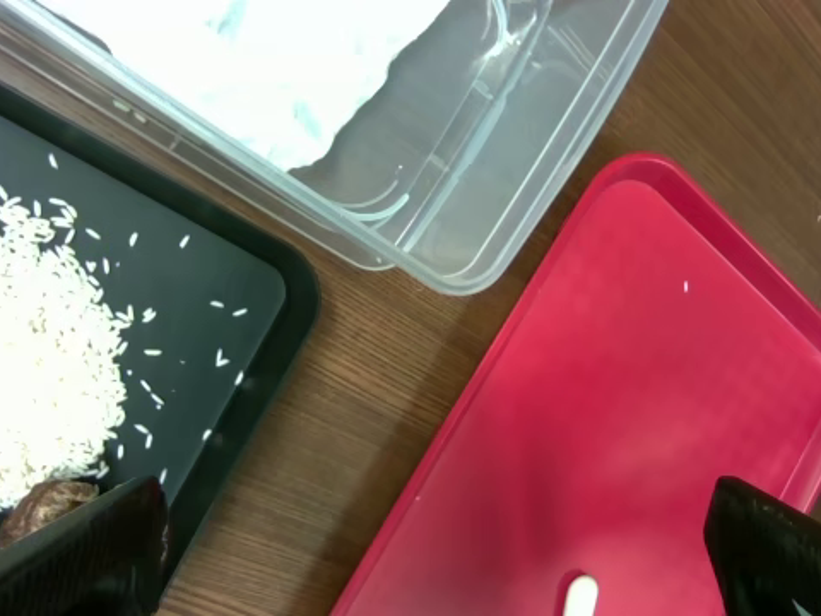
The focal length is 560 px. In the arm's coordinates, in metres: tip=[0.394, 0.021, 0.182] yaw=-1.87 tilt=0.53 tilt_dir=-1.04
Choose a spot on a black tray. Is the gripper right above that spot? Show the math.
Black tray: at (238, 267)
Going straight down, the gripper lands at: (299, 351)
Offset right in the picture ≈ -0.027 m
Offset up in the picture ≈ 0.040 m
Picture right, in the arm's axes = (cos(yaw), sin(yaw)) = (cos(-1.87), sin(-1.87)) = (-0.295, -0.956)
Picture up, in the arm's axes = (-sin(yaw), cos(yaw)) = (0.956, -0.295)
Move = offset right * picture right + offset up * picture up = -0.027 * (-0.295, -0.956) + 0.040 * (0.956, -0.295) = (0.046, 0.014) m
New position = tip + move = (0.394, 0.021) + (0.046, 0.014) = (0.440, 0.035) m
Distance to move = sqrt(0.046^2 + 0.014^2) = 0.048 m
Lined up (within 0.02 m)? 0.048 >= 0.02, so no
